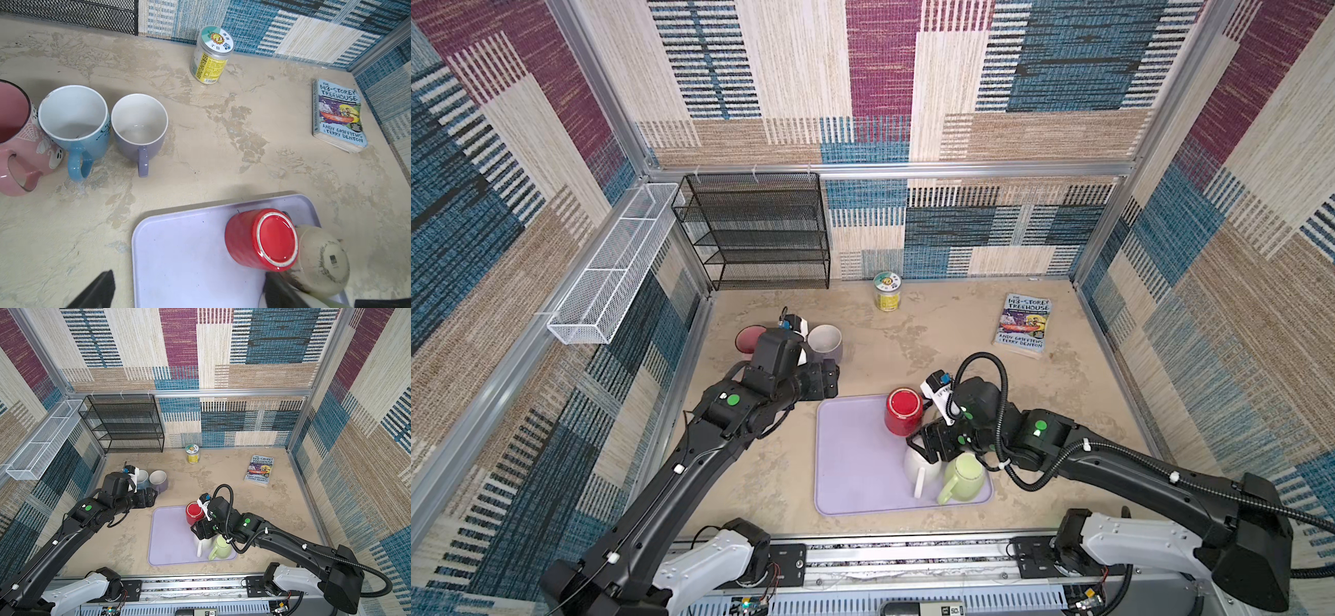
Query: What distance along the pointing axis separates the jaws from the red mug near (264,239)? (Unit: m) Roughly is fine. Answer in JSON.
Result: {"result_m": 0.13}
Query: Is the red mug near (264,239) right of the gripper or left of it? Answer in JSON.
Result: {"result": "right"}
